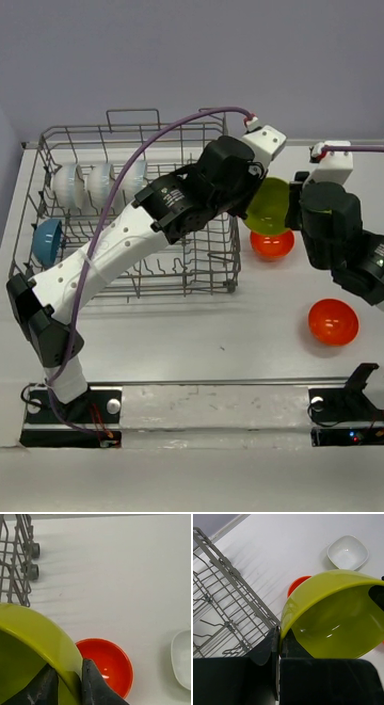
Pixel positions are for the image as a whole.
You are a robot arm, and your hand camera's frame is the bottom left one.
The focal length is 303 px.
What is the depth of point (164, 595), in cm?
55.2
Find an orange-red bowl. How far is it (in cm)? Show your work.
Pixel: (108, 664)
Edges: (90, 639), (131, 685)
Apparent size = sqrt((131 - 90)^2 + (685 - 639)^2) = 62 px
Real size ≈ 9.3 cm
Distance = focal length * real size / apparent size = 303 * 9.3 / 62 = 45.5 cm
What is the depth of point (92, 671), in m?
0.125
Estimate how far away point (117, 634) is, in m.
0.524
